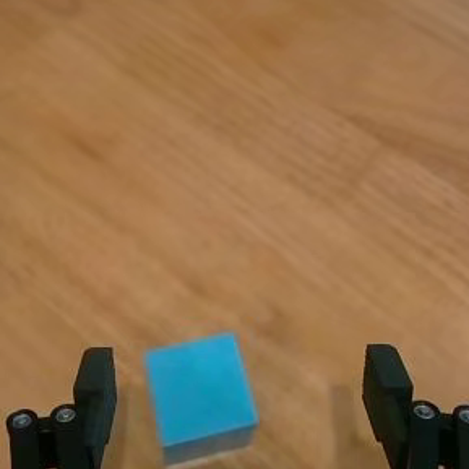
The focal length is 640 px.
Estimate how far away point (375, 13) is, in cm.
33.3
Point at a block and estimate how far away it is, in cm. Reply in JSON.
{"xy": [205, 414], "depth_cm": 19.2}
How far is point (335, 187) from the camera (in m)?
0.27
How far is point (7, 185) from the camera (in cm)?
27.2
